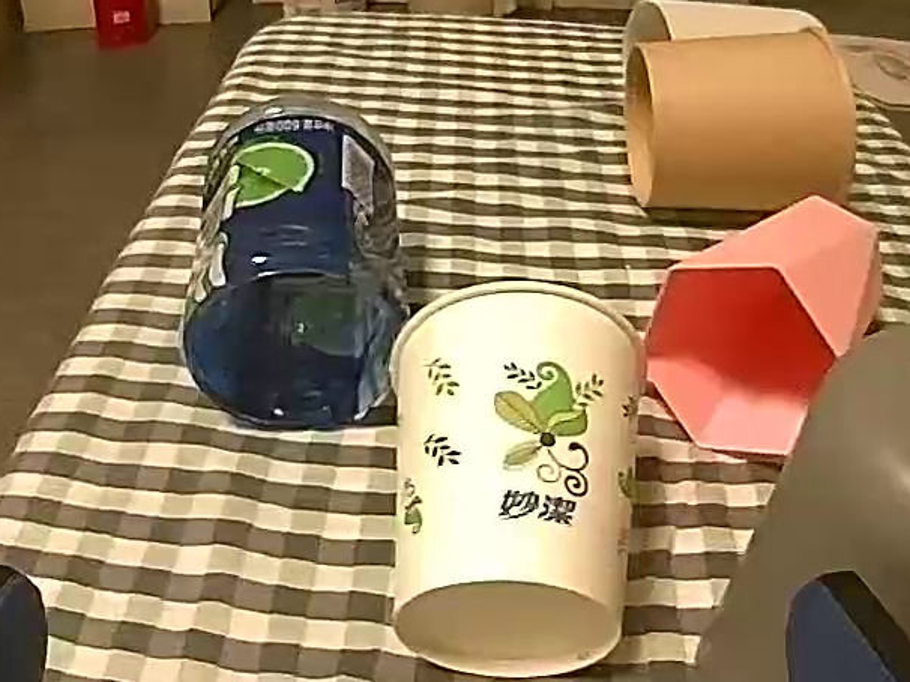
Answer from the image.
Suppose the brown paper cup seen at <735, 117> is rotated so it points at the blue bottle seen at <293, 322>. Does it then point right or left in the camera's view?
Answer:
Left.
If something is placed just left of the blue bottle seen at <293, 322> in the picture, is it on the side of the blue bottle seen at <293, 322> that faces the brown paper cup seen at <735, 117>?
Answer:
No.
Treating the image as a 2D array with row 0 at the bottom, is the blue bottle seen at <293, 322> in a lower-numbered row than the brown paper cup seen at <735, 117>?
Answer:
Yes.
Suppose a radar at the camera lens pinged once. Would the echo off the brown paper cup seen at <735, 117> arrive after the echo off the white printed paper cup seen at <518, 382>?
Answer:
Yes.
